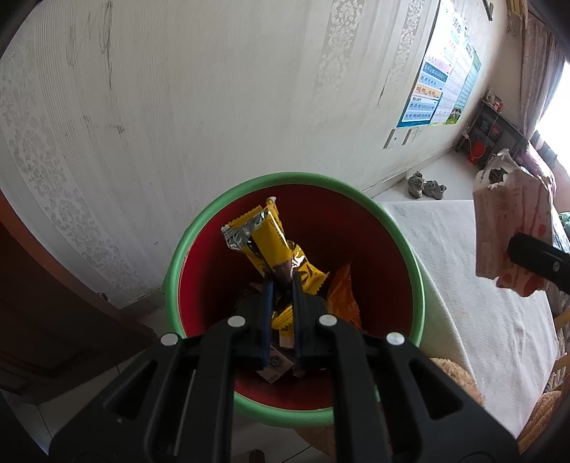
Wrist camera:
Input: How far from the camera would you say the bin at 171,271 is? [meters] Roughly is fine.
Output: approx. 0.17 m
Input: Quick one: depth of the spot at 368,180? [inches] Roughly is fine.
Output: approx. 33 in
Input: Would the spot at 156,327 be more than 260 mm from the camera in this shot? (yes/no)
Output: yes
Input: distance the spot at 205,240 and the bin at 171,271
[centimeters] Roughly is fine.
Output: approx. 6 cm
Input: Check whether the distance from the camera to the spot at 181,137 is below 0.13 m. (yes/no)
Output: no
